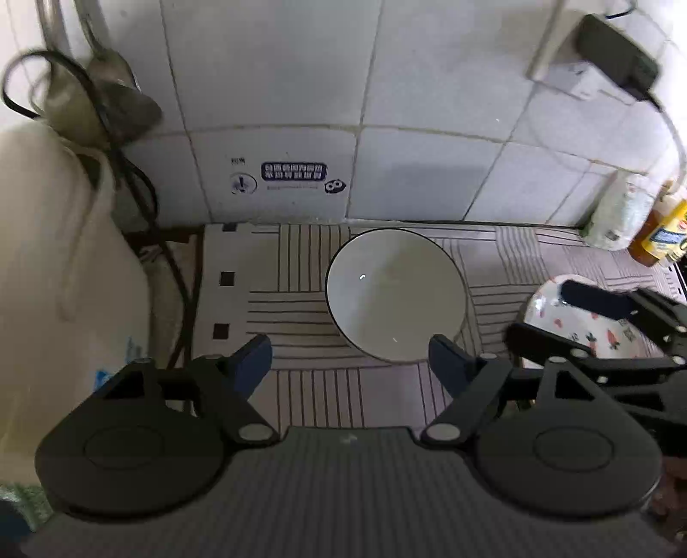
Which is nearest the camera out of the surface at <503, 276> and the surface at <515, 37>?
It's the surface at <515, 37>.
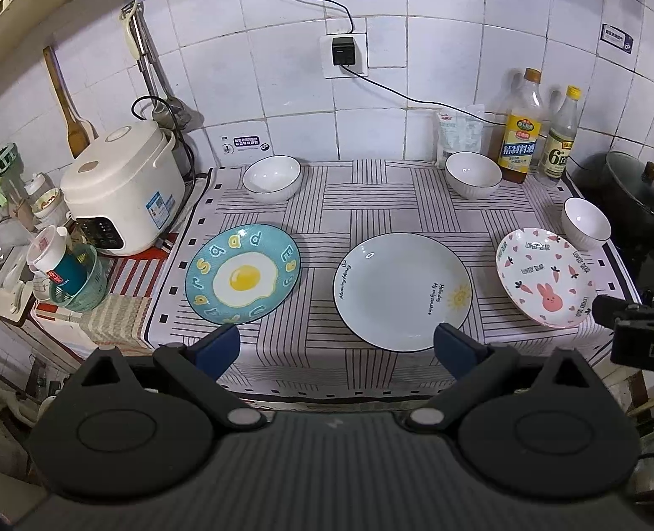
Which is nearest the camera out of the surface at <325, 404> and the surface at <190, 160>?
It's the surface at <325, 404>.
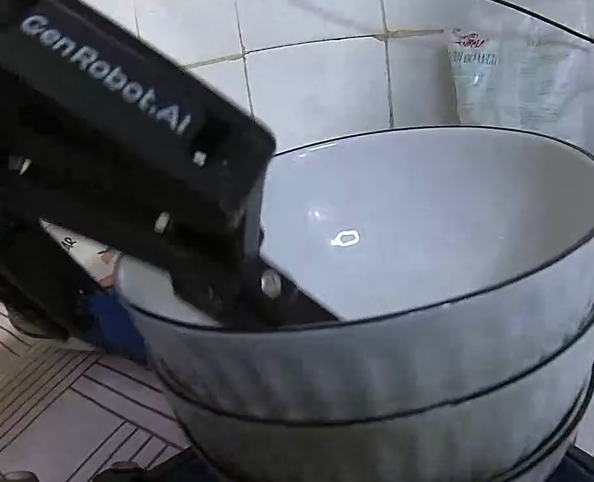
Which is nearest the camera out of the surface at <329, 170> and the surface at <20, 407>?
It's the surface at <329, 170>.
